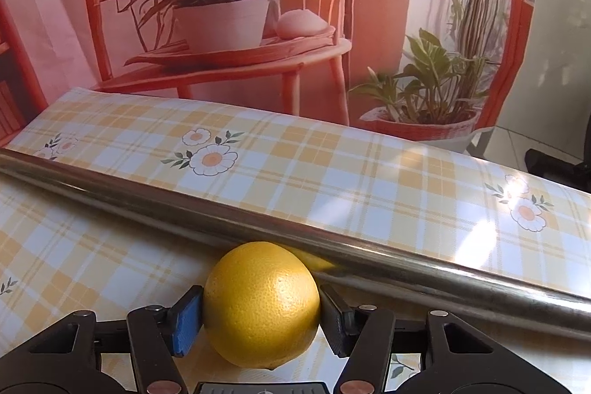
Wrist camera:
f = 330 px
A gripper closing on the lemon at pixel x=260, y=294 needs an opening of about 44mm.
Seen from the camera, the lemon at pixel x=260, y=294 lies at a depth of 115mm.
